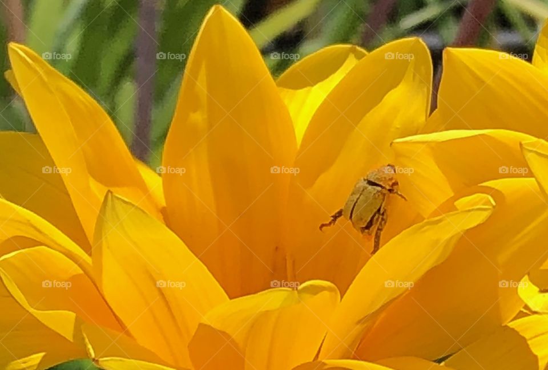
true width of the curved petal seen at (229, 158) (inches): 0.6
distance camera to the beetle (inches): 5.5
